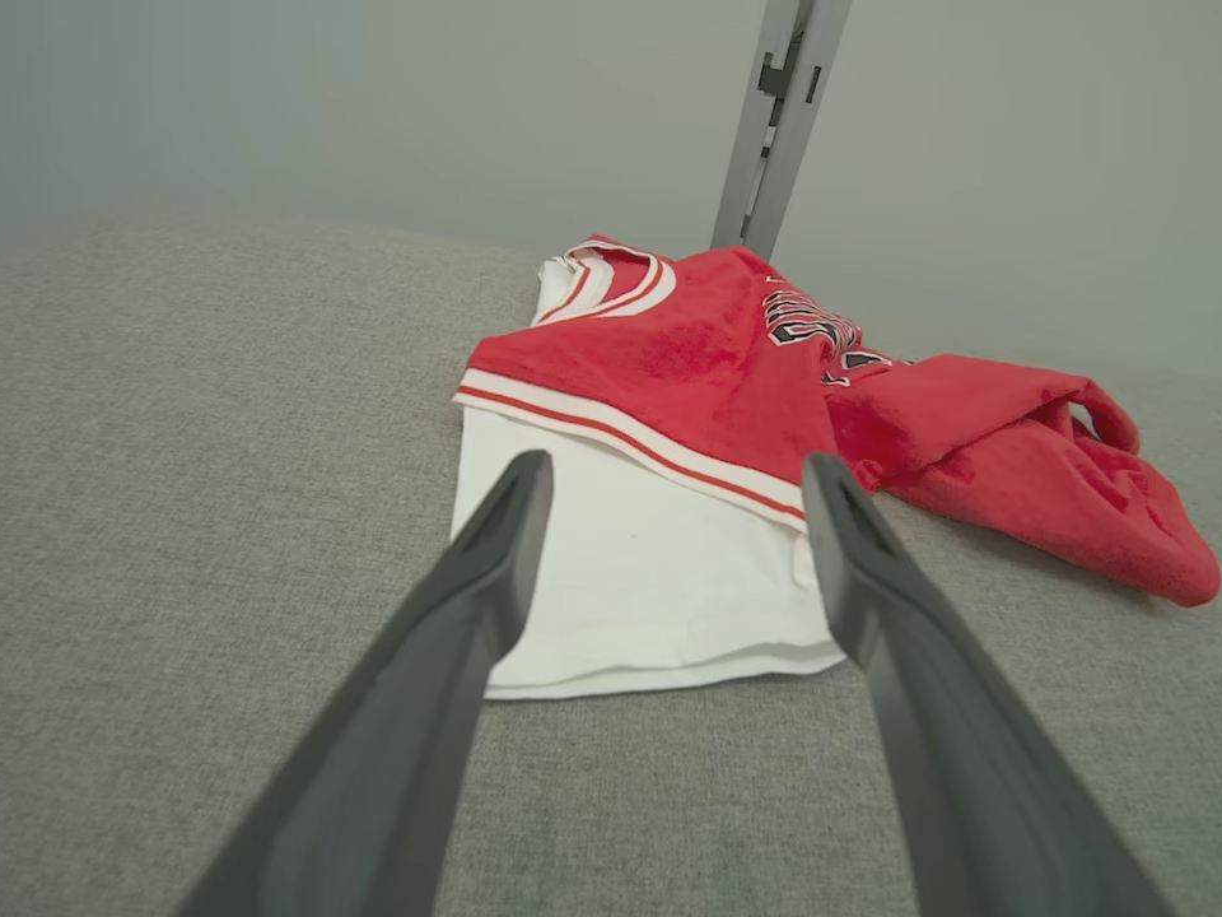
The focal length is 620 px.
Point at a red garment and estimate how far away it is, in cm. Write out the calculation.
Pixel: (728, 383)
Opposite edges: (555, 307), (1213, 554)
Apparent span = sqrt((1213 - 555)^2 + (554 - 307)^2) = 703 px
Real span: about 30.9 cm
Distance = focal length * real span / apparent span = 620 * 30.9 / 703 = 27.3 cm
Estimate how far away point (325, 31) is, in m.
0.587
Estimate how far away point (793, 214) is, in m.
0.720
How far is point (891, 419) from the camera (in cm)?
25.6
